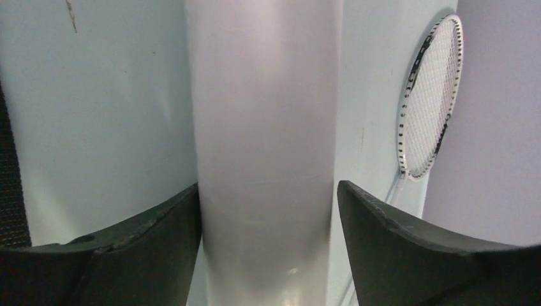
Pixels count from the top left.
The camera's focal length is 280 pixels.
To increase the gap between the racket located at (430, 88) and the white tube located at (265, 41) by moving only the racket located at (430, 88), do I sweep it right or left in the image? Format: JSON Answer: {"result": "right"}
Suppose the racket located at (430, 88) and the white tube located at (265, 41) swapped spots. In the image, which side of the racket located at (430, 88) would the white tube located at (265, 41) then be on: left or right? Format: JSON Answer: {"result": "right"}
If a depth image from this camera shows near things brighter, would the white tube located at (265, 41) appear brighter than the racket located at (430, 88)? Format: JSON Answer: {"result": "yes"}
